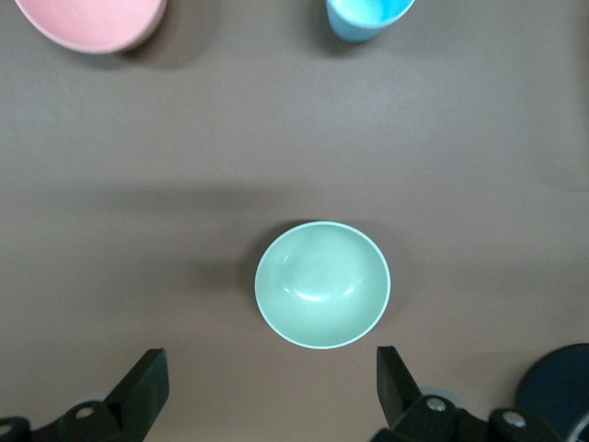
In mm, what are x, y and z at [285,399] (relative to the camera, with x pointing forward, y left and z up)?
(436, 14, -217)

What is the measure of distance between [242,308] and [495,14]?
1.323ft

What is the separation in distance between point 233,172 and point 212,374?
0.803 feet

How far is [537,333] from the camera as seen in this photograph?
41.4 centimetres

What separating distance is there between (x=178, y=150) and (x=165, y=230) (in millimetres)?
89

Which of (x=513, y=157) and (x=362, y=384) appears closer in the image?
(x=513, y=157)

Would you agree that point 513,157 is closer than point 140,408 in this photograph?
No

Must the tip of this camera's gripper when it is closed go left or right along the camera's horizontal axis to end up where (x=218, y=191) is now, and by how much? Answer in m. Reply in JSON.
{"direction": "left", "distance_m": 0.073}

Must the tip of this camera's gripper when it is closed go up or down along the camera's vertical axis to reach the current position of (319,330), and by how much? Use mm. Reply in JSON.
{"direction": "down", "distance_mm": 55}

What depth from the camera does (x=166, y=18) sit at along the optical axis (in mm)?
348

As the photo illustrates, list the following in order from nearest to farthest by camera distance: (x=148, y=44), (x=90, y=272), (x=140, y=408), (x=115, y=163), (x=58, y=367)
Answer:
(x=140, y=408), (x=148, y=44), (x=115, y=163), (x=90, y=272), (x=58, y=367)

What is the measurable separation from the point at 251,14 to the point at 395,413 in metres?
0.360

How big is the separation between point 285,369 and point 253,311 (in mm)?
84

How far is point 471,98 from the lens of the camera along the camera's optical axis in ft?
1.183

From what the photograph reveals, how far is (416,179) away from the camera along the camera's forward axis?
379 millimetres

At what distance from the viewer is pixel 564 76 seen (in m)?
0.356

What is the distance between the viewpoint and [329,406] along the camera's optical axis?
1.436 feet

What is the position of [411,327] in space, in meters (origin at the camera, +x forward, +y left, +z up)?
(0.415, -0.135, -0.123)

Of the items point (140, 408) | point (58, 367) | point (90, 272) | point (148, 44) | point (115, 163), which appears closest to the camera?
point (140, 408)

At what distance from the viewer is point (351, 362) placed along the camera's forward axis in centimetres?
42.6

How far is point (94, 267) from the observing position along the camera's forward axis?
0.403 m

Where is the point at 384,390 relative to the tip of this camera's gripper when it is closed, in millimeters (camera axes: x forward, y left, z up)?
(-29, -44, -5)

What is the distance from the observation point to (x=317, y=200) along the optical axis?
385 mm

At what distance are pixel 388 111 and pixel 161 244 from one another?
0.929ft

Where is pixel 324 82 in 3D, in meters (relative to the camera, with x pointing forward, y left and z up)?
(0.359, -0.028, 0.141)

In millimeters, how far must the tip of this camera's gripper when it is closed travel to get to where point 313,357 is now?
282

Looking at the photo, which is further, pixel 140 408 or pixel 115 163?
pixel 115 163
